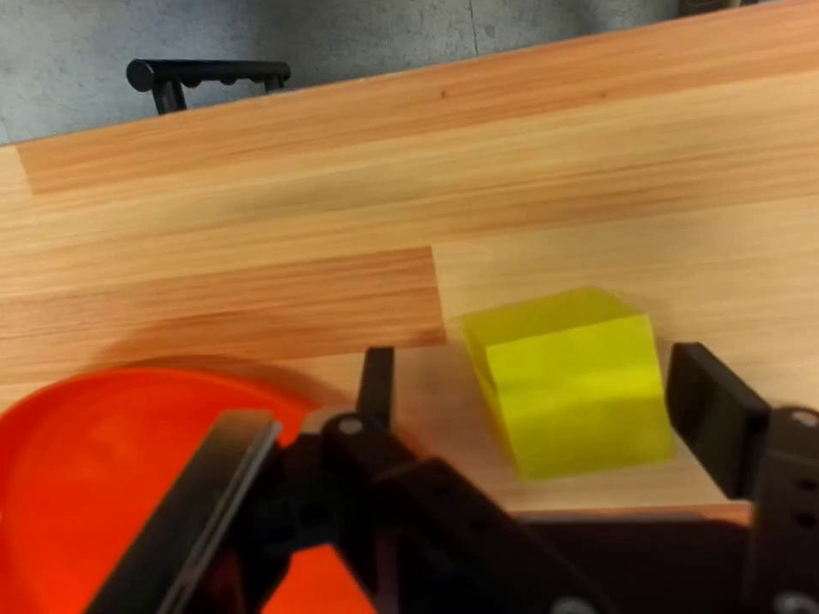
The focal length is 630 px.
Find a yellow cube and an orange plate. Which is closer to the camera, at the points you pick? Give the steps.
Yellow cube: at (562, 346), depth ≈ 15.0 cm
Orange plate: at (77, 459), depth ≈ 22.0 cm
Comparison: 15.0 < 22.0
Closer: yellow cube
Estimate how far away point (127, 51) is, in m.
0.792
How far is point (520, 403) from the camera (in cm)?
15.7
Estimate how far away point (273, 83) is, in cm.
49.3
